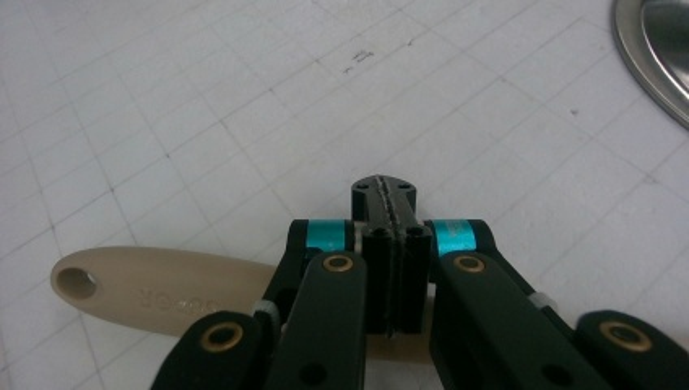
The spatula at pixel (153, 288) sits 9.0 cm from the camera.
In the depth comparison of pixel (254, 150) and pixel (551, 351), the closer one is pixel (551, 351).
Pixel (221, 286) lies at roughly 8.9 cm from the camera.
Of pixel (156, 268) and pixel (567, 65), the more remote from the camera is pixel (567, 65).
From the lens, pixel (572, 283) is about 9.8 cm away.
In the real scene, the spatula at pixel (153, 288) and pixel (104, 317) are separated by 3.1 cm, point to point.
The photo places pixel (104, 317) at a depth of 10.5 cm.
